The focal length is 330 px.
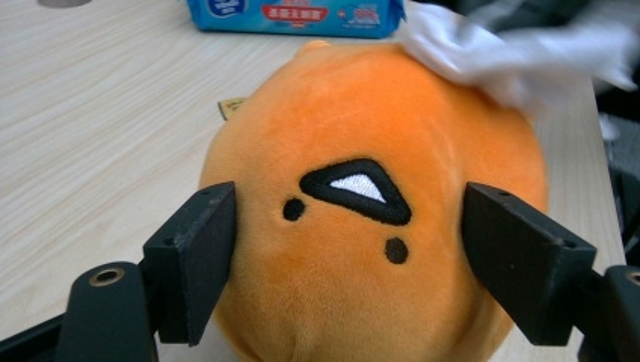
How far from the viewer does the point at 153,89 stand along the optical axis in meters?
0.245

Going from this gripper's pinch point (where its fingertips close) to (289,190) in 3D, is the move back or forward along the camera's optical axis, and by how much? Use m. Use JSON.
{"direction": "back", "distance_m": 0.027}

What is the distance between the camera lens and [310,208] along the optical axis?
0.084 m

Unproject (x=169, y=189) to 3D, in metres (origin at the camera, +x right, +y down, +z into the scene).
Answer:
(-0.084, 0.005, 0.184)

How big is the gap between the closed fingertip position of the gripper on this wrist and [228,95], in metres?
0.171

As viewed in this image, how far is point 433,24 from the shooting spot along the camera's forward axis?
0.103m

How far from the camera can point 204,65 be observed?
0.894 ft

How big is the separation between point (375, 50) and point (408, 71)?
0.014 metres

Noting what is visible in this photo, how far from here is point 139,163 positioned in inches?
7.67

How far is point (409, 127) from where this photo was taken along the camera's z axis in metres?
0.085

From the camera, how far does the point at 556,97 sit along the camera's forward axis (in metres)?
0.104

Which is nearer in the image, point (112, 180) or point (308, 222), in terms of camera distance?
point (308, 222)

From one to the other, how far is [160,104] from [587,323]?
252 mm

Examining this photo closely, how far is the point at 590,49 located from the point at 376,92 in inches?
2.49

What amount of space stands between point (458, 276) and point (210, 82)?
23.5 cm

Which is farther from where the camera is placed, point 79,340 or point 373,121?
point 373,121

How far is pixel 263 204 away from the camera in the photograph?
8.7 centimetres

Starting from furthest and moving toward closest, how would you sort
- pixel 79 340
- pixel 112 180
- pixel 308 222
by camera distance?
1. pixel 112 180
2. pixel 308 222
3. pixel 79 340

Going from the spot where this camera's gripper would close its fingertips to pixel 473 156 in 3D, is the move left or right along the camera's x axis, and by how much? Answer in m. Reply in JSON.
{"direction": "right", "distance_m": 0.032}

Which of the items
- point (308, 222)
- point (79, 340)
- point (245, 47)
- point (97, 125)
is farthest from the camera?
point (245, 47)

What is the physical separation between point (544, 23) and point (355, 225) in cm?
8.7

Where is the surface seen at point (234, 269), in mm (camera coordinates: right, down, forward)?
(-22, 23, 86)

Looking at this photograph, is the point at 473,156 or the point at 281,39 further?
the point at 281,39

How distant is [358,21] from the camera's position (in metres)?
0.312

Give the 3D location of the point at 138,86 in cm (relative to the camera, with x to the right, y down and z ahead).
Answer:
(-13.6, -7.1, 24.5)

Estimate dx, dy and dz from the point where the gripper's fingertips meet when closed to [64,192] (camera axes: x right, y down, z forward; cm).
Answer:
(-14.9, 0.0, 6.4)

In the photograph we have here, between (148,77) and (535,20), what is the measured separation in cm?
25.4
